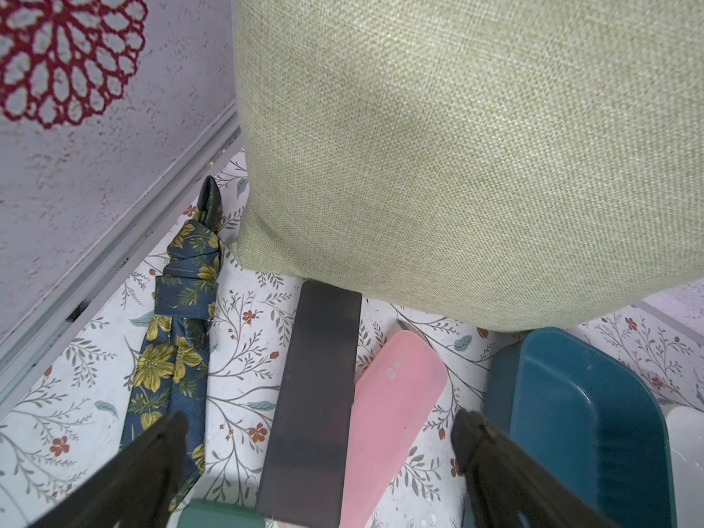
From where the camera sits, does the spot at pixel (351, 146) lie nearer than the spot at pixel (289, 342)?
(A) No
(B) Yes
B
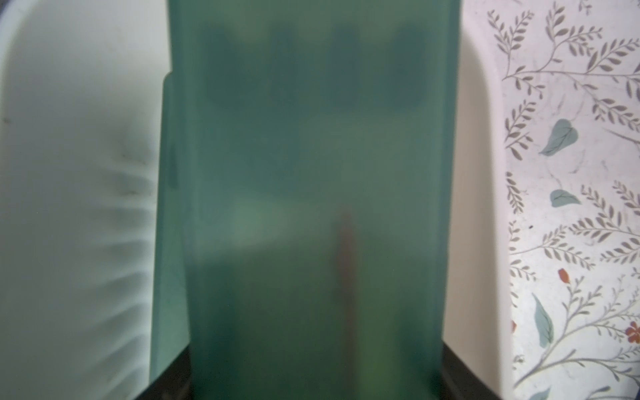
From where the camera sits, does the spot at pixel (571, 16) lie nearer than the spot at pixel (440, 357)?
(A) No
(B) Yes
A
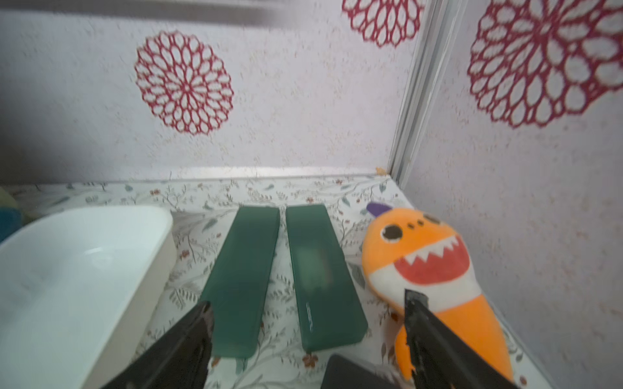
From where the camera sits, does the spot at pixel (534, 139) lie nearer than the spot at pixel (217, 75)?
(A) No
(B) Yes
B
